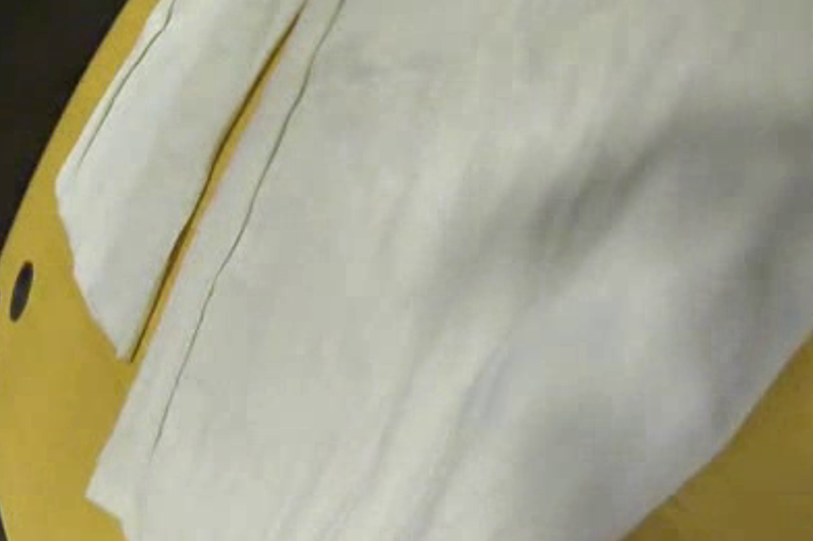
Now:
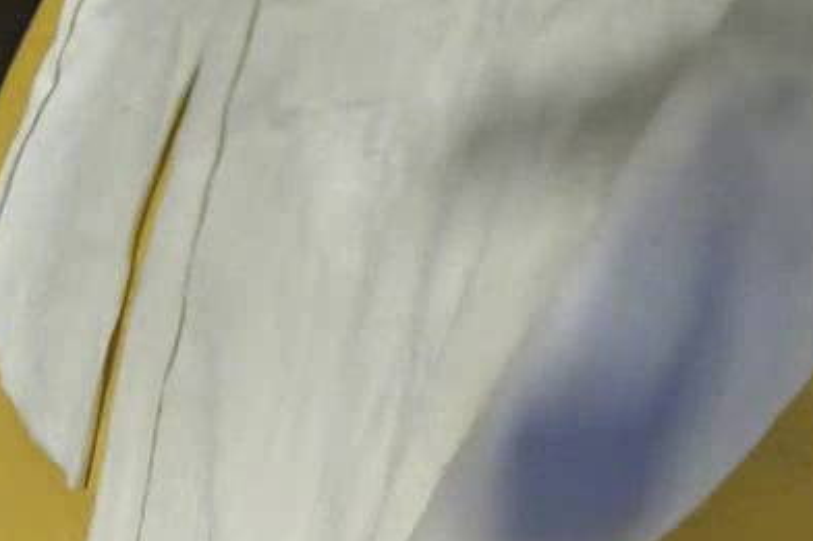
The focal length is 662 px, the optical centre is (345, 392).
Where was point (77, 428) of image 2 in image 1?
[134, 310]
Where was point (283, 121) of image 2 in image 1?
[352, 73]
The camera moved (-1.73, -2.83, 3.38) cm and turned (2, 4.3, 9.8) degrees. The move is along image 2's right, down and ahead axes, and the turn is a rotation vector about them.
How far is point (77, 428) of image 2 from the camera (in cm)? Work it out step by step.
In image 1: (134, 310)
Lens distortion: too large to triangulate
Estimated depth ≈ 27.4 cm
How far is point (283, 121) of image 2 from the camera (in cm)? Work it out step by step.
In image 1: (352, 73)
Lens distortion: too large to triangulate
Estimated depth ≈ 19.0 cm
